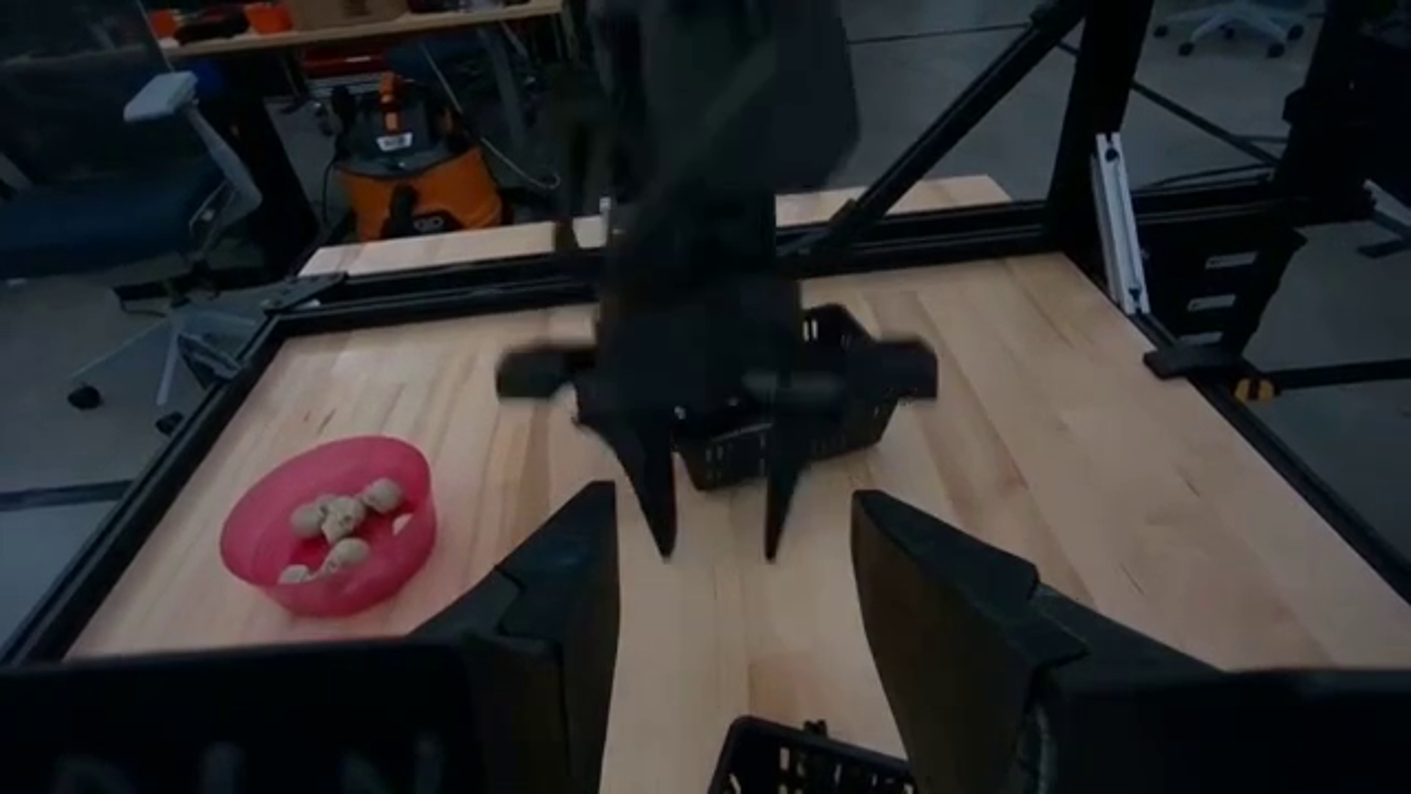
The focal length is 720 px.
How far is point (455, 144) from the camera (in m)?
2.40
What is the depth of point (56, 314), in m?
2.53
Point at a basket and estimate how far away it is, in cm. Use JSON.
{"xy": [781, 759], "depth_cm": 29.5}
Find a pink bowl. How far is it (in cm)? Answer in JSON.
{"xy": [336, 470], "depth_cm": 46.2}
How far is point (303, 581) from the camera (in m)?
0.39
